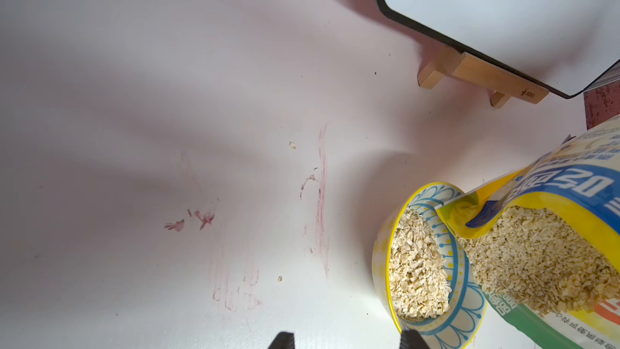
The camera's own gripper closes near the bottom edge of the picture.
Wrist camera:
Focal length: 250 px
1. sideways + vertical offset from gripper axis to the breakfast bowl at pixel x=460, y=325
right 8.8 centimetres / down 8.3 centimetres
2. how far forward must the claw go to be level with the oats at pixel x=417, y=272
9.8 centimetres
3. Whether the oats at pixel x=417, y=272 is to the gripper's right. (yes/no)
yes
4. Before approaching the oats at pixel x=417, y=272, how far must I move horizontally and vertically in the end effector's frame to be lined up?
right 5.7 centimetres / down 5.6 centimetres
